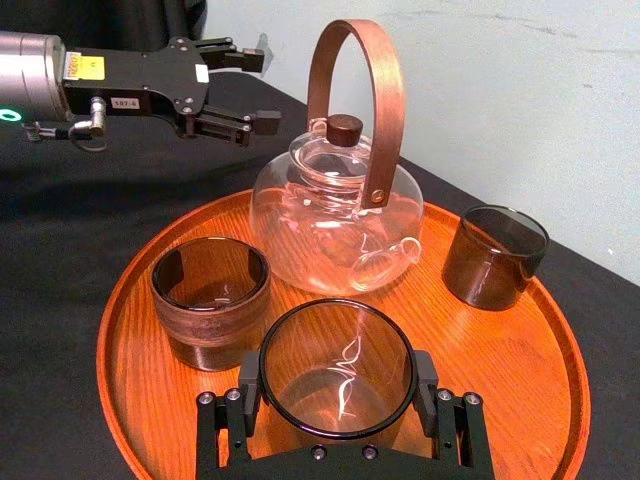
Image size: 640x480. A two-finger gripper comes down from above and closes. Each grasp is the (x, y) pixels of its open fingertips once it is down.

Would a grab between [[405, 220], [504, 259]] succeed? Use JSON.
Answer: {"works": false, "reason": "blocked"}

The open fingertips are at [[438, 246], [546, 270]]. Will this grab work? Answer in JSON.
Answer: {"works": true}

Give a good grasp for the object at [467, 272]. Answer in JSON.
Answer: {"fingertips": [[439, 237], [549, 279]]}

